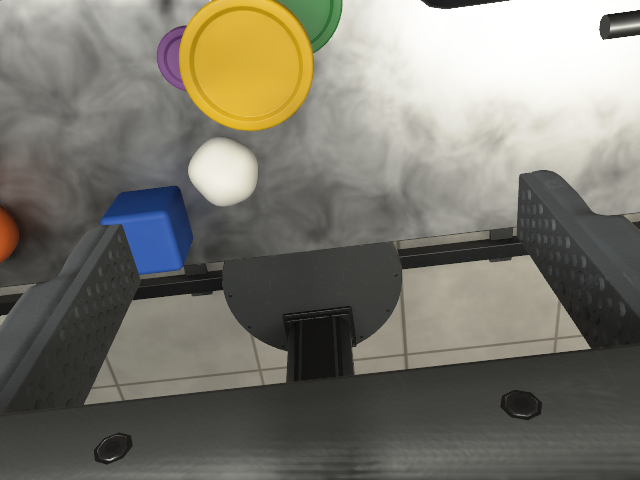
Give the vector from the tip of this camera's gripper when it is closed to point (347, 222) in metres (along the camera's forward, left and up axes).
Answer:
(0.386, -0.026, 0.014)

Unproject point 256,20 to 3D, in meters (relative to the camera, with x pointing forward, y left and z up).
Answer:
(0.256, 0.028, 0.098)

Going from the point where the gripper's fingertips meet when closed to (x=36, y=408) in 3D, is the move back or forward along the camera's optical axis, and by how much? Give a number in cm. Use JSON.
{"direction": "back", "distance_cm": 5.6}

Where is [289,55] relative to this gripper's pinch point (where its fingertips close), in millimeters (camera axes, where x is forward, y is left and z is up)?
(100, 15, 82)

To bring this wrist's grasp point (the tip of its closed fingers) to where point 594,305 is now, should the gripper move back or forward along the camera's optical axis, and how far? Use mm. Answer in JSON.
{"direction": "back", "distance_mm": 48}

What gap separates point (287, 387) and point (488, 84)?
1.515ft

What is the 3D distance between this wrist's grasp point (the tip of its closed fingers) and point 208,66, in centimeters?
13.8

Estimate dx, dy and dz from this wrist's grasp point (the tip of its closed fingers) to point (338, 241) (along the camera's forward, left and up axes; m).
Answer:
(0.397, -0.018, -0.005)

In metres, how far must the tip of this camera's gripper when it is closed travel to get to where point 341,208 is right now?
0.38

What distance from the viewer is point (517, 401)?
0.07 meters

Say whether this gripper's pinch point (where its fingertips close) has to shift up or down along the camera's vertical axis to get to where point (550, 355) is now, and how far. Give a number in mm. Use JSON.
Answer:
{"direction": "down", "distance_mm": 18}

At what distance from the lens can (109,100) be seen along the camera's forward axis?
489mm

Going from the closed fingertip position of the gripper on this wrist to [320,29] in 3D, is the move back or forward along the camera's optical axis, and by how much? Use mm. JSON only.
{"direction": "forward", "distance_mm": 163}

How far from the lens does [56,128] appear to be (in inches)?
19.69

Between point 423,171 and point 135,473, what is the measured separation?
0.48 metres

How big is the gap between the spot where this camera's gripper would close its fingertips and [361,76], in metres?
0.35

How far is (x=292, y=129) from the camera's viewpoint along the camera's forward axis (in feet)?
1.65

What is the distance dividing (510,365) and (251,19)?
0.726 ft

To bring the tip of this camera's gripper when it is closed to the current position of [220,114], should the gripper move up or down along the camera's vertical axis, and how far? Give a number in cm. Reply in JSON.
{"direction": "up", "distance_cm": 5.7}

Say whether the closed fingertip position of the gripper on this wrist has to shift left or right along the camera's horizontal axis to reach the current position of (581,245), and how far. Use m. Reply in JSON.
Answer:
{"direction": "right", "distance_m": 0.055}
